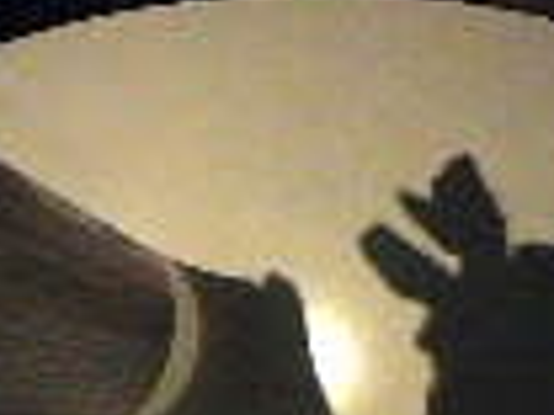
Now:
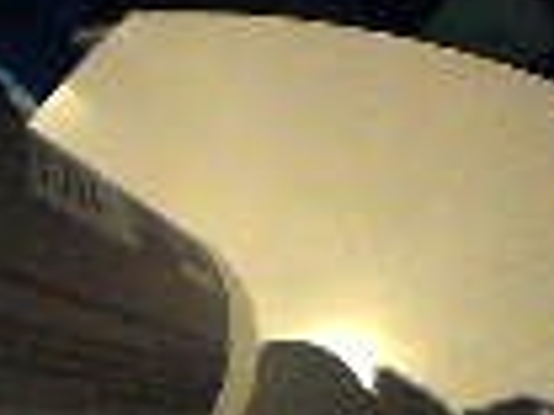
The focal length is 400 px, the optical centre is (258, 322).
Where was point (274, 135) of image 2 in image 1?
[48, 125]
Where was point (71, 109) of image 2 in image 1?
out of view
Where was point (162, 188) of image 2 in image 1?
out of view
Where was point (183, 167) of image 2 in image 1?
hidden
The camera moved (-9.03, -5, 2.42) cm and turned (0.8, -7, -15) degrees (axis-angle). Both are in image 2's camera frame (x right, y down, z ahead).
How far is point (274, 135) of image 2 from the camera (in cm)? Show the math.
Same point in image 1: (48, 125)
Lens distortion: too large to triangulate
Depth ≈ 24.7 cm
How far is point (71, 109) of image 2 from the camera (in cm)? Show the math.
Same point in image 1: out of view, so can't triangulate
Depth ≈ 42.1 cm
